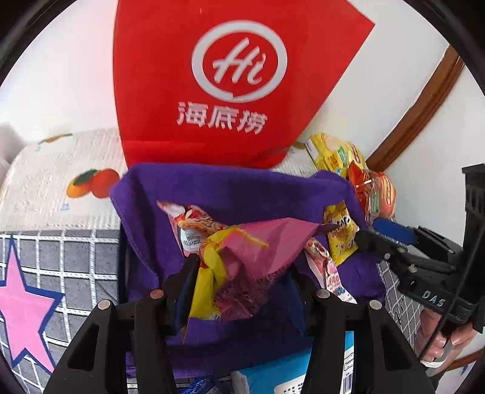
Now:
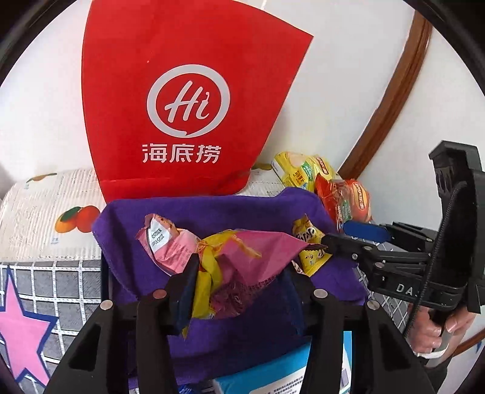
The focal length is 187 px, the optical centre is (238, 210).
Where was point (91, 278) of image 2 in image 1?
[105, 251]
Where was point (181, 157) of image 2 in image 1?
[222, 122]
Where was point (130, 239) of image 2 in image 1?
[153, 208]
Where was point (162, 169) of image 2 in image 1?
[197, 134]
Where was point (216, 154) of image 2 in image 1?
[261, 124]
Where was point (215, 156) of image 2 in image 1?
[259, 126]
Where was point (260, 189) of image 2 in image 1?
[294, 168]
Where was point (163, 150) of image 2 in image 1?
[202, 112]
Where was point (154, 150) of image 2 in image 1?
[192, 111]
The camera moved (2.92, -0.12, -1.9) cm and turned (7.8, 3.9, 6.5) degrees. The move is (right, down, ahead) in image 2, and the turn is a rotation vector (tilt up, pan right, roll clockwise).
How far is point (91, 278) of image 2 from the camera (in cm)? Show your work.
In image 1: (105, 251)
Lens distortion: too large to triangulate
Estimated depth ≈ 15.5 cm
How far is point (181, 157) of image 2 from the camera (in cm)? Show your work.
In image 1: (222, 122)
Lens distortion: too large to triangulate
Estimated depth ≈ 21.0 cm
